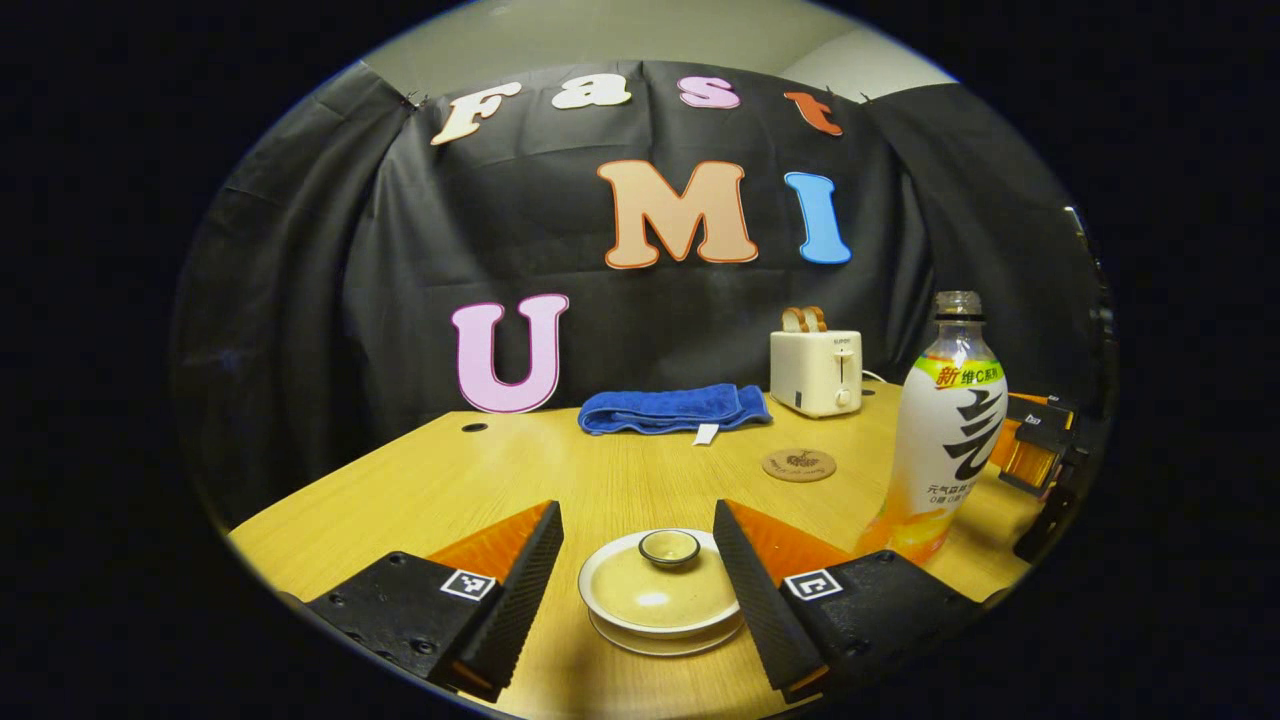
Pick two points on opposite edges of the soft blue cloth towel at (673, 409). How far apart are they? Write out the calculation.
Real size ≈ 32.4 cm
Edges: (579, 417), (764, 403)
Size in the image = √((764 − 579)² + (417 − 403)²) = 186 px
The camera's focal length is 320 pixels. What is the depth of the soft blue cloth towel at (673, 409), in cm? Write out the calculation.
Distance = focal length × real size ÷ size in the image = 320 × 32.4 ÷ 186 = 55.7 cm
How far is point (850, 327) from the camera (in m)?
0.623
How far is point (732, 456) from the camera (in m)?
0.370
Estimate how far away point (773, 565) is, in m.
0.080
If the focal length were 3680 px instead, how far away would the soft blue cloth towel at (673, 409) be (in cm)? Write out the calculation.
Distance = focal length × real size ÷ size in the image = 3680 × 32.4 ÷ 186 = 641.0 cm
